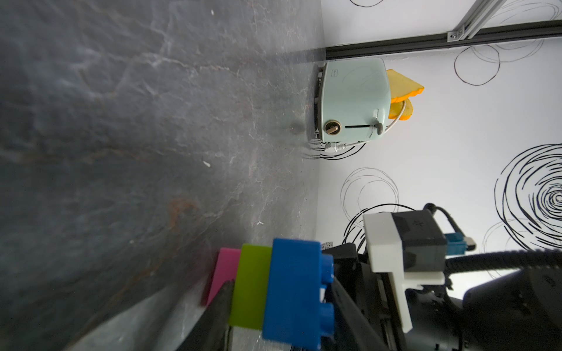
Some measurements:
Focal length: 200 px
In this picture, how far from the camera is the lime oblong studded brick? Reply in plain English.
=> Seen from the camera, the lime oblong studded brick lies at a depth of 82 millimetres.
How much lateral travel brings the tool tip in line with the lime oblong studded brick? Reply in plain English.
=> The lateral offset of the lime oblong studded brick from the gripper fingertips is 11 millimetres left.
